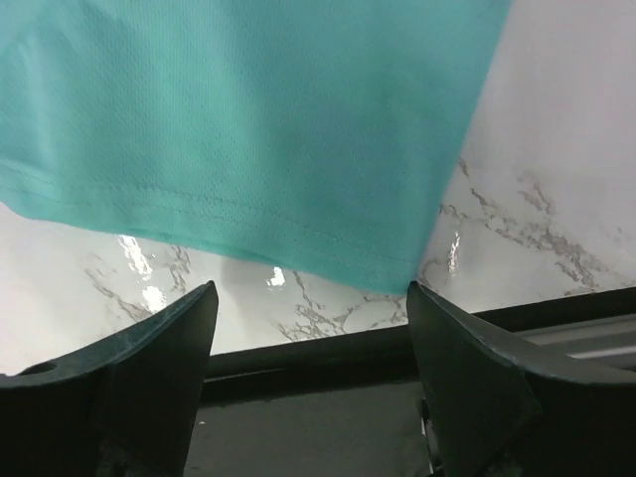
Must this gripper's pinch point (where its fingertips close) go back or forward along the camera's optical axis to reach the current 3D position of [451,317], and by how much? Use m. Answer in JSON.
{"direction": "back", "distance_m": 0.043}

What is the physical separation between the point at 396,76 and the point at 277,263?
0.080m

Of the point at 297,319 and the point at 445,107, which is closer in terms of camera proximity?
the point at 445,107

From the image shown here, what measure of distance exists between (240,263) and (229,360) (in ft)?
0.170

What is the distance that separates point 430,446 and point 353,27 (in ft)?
0.583

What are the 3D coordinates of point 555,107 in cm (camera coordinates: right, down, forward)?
(7.6, -4.2, 12.2)

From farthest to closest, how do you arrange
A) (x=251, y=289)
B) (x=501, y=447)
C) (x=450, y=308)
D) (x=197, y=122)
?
(x=251, y=289), (x=197, y=122), (x=450, y=308), (x=501, y=447)

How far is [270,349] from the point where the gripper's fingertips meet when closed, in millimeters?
41

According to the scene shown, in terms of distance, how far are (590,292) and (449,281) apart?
53mm

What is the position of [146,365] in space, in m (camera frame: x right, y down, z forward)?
(-0.038, 0.028, 0.087)

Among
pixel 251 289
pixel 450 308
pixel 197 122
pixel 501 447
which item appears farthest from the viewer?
pixel 251 289

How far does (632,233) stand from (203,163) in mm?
155

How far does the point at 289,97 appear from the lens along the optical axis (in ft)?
0.426

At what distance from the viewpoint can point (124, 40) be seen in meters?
0.128

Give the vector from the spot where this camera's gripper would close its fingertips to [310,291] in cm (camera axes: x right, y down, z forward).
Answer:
(0.0, 0.0, 0.9)

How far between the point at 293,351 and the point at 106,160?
4.27 inches

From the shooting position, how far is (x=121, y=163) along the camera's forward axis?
0.145 metres

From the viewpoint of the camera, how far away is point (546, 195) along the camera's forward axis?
13.3 centimetres

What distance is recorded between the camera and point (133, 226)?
6.11 inches

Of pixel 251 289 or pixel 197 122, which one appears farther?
pixel 251 289

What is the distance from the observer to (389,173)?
0.444 ft

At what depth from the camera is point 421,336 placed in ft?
0.423

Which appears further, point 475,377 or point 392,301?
point 392,301

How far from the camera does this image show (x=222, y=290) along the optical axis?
6.41 inches

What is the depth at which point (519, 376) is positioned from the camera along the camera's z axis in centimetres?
6.7

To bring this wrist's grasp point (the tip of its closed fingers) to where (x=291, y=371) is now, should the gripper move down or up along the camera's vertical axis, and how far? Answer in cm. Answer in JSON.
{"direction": "down", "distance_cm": 4.0}

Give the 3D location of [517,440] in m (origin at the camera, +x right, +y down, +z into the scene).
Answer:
(0.035, 0.036, 0.068)
